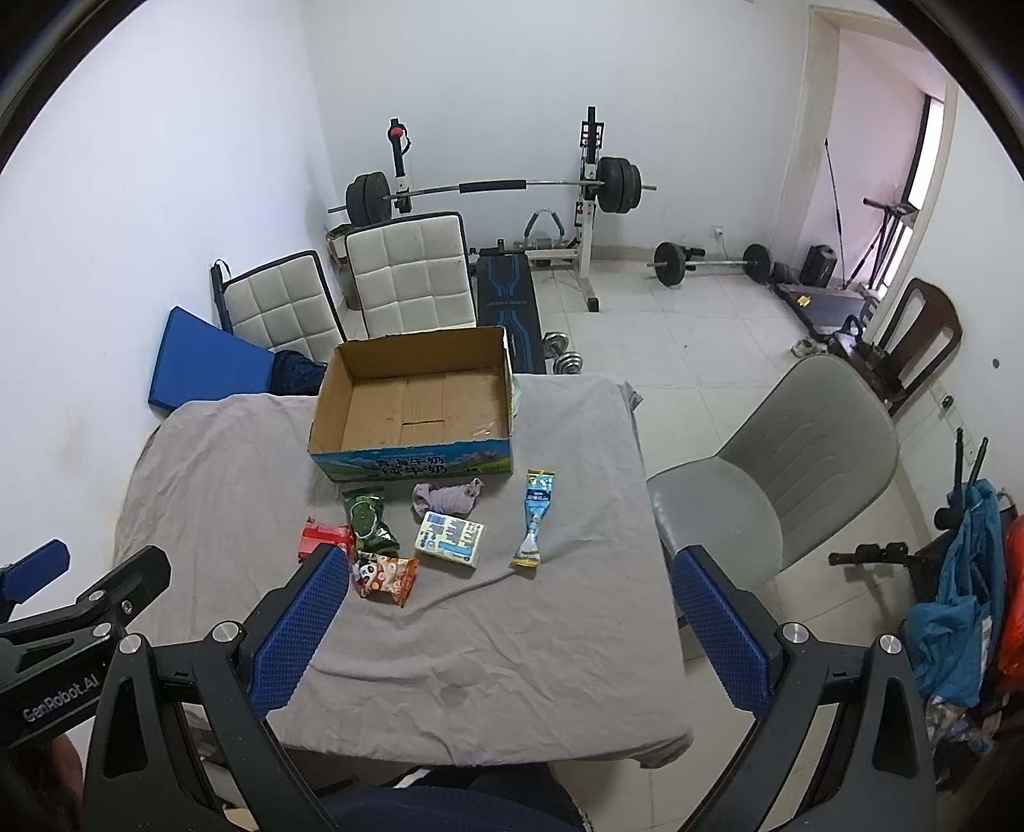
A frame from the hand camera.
<question>Would a photo of the pale tissue pack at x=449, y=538 taken from the same distance as one of the cardboard box at x=424, y=402 show it larger?</question>
<answer>No.</answer>
<question>If an opening were sized for the cardboard box at x=424, y=402 but the pale tissue pack needed to pass through, would it be too narrow or too wide?</question>
<answer>Too wide.</answer>
